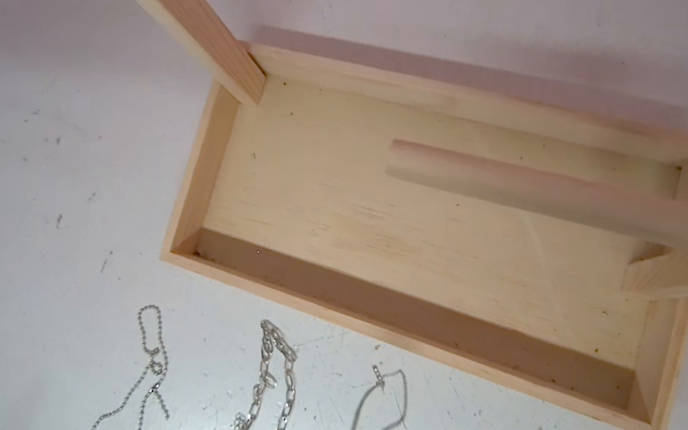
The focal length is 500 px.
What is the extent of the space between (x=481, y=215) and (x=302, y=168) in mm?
124

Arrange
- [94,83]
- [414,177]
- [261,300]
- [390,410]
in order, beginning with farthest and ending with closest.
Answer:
[94,83] > [261,300] > [390,410] > [414,177]

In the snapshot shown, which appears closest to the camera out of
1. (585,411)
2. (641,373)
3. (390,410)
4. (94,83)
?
(585,411)

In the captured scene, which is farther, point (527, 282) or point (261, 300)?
point (261, 300)

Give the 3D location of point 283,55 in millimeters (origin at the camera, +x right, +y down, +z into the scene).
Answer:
(-42, -100, 332)

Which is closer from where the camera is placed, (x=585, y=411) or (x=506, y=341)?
(x=585, y=411)

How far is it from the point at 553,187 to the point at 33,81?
16.53 inches

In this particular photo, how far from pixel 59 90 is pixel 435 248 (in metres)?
0.330

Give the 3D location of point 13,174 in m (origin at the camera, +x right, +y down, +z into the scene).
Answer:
(-0.280, -0.032, 0.400)

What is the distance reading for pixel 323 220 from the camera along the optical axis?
0.347m

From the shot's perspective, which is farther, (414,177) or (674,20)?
(674,20)

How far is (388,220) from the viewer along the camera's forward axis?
0.339 metres

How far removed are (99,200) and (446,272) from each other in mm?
269

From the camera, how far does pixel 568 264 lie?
317 mm

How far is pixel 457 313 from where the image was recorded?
324 mm

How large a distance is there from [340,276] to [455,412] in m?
0.106

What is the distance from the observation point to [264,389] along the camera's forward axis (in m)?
0.341

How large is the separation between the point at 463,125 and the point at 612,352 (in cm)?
15.5

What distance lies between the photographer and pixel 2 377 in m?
0.377

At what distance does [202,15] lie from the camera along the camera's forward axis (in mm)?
269

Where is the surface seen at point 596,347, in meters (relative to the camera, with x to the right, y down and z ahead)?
(0.146, 0.072, 0.308)

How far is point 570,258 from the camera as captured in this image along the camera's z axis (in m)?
0.317

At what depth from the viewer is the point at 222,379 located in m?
0.347
